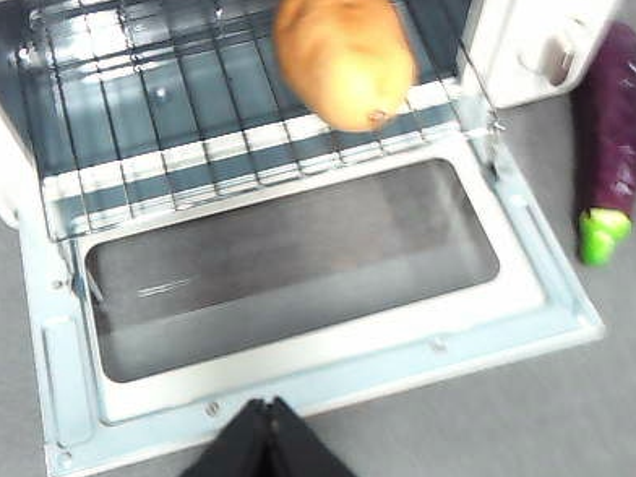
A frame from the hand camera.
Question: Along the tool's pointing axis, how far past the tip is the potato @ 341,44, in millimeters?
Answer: Roughly 267 millimeters ahead of the tips.

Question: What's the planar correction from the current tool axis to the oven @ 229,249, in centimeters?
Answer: Aligning the claw with the oven @ 229,249 in the gripper's frame takes 2.4 centimeters to the left and 7.7 centimeters down.

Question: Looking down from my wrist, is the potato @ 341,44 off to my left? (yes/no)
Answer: no

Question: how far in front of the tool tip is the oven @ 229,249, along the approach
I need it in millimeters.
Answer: 335 millimeters.

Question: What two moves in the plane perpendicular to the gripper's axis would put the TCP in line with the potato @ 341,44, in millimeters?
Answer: Shift 36 millimeters to the right and 50 millimeters up.

